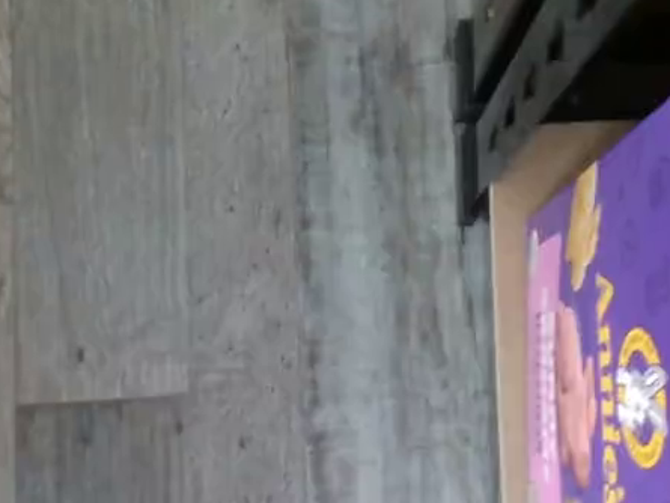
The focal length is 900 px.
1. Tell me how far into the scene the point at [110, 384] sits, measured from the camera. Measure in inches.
18.1 inches from the camera.
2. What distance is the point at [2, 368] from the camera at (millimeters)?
460 millimeters or so.
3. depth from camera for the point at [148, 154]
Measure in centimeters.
47.7 centimeters or so.
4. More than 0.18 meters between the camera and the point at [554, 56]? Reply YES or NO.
YES
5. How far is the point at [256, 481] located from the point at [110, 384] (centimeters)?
The distance is about 8.8 centimeters.
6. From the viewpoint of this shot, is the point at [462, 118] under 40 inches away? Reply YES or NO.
YES
